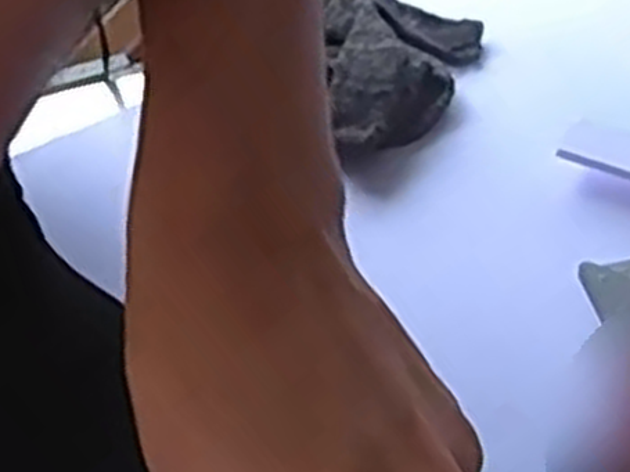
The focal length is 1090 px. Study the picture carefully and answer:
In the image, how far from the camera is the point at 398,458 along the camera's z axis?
23.7 cm

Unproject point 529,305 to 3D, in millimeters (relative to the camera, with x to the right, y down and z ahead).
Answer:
(85, 27, 427)

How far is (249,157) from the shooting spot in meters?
0.262

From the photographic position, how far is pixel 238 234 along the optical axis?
0.840ft

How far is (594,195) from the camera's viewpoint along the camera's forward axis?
46.1cm

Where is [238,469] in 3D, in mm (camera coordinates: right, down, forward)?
(-16, 51, 236)

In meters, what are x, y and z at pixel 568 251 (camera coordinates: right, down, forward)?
(0.103, 0.006, 0.438)

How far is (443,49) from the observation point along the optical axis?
53.2cm

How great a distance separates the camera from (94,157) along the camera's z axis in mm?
543

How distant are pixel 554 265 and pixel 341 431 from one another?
0.716 ft

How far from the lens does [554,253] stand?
0.438m

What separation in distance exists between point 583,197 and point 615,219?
1.8 cm

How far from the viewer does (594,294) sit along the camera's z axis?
425mm

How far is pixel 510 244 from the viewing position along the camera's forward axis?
1.462ft

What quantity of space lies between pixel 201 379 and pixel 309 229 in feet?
0.148

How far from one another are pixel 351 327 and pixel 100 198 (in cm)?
31.6

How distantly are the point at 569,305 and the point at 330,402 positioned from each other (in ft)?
0.684
